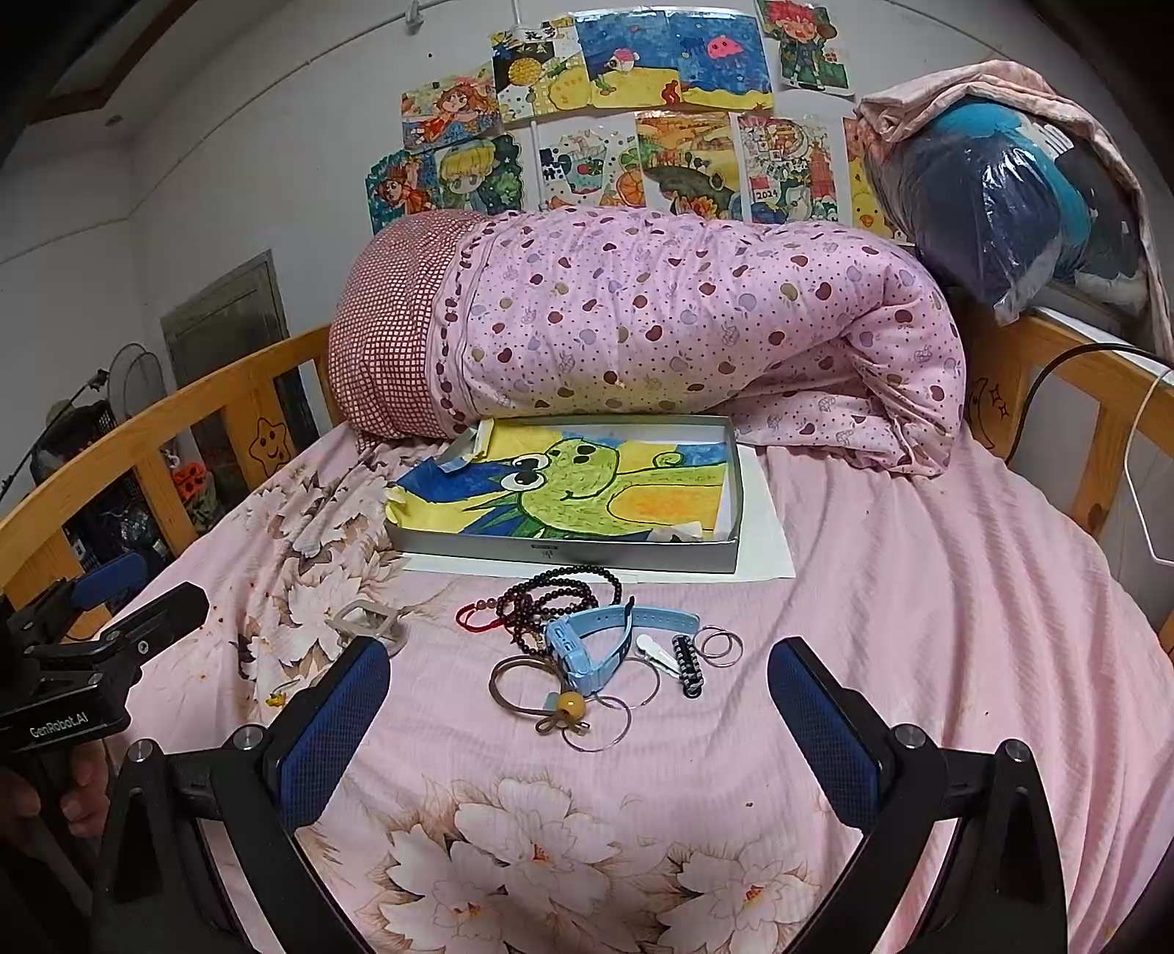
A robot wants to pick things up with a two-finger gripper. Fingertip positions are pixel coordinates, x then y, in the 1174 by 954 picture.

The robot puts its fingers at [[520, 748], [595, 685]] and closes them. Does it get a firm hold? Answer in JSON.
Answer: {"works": false, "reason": "blocked"}

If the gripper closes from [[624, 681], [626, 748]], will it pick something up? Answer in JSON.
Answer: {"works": false, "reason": "misses"}

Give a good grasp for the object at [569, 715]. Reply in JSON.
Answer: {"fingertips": [[541, 741], [546, 696]]}

